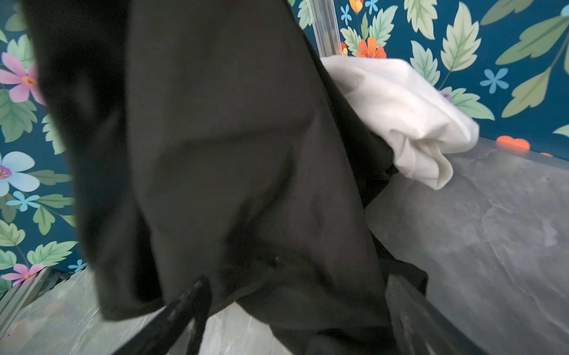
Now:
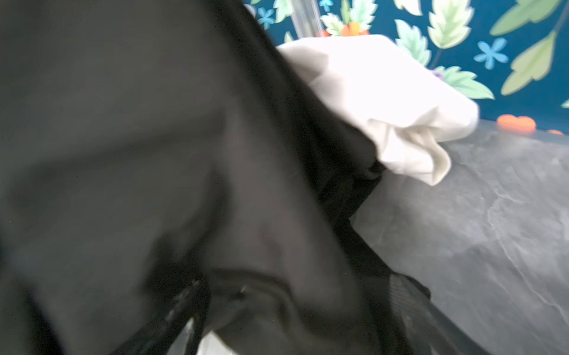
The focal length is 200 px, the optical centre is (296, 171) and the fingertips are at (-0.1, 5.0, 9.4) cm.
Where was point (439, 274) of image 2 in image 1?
[437, 266]
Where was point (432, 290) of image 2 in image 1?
[430, 279]
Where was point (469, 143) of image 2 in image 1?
[470, 157]
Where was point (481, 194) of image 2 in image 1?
[478, 203]
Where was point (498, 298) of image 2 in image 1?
[486, 288]
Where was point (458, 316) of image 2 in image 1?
[451, 300]
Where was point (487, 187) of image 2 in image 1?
[483, 196]
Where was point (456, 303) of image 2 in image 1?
[450, 290]
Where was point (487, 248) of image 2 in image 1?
[479, 247]
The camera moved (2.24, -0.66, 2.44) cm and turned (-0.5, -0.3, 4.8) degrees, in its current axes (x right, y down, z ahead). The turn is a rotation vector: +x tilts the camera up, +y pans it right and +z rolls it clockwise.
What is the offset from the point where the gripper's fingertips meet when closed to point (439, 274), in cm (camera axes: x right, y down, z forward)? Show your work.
In image 1: (437, 266)
Lens distortion: small
Corrected for the turn = (437, 266) rotated by (0.5, 0.3, -4.8) degrees = (445, 252)
Shift in y = 252 - 274 = -22 px
Pixels from centre = 252 - 171 = 81 px
Depth = (focal length * move down - pixels from centre * move ahead) / shift = (200 * (-0.66) - 81 * 2.44) / (-22) = (-132 - 197.64) / (-22) = -329.64 / (-22) = 15.0 cm
Right of the camera ~ 10.8 cm
Down from the camera ~ 7.3 cm
Offset = (right, down, depth) - fingertips = (10.8, 7.3, 15.0) - (-0.1, 5.0, 9.4) = (10.9, 2.3, 5.6) cm
Between the fingers? no
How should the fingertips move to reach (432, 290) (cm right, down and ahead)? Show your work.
In image 1: (430, 279)
Lens distortion: small
Corrected for the turn = (430, 279) rotated by (0.5, 0.3, -4.8) degrees = (439, 266)
Shift in y = 266 - 290 = -24 px
Pixels from centre = 266 - 171 = 95 px
Depth = (focal length * move down - pixels from centre * move ahead) / shift = (200 * (-0.66) - 95 * 2.44) / (-24) = (-132 - 231.8) / (-24) = -363.8 / (-24) = 15.2 cm
Right of the camera ~ 10.3 cm
Down from the camera ~ 8.5 cm
Offset = (right, down, depth) - fingertips = (10.3, 8.5, 15.2) - (-0.1, 5.0, 9.4) = (10.4, 3.5, 5.8) cm
Between the fingers? no
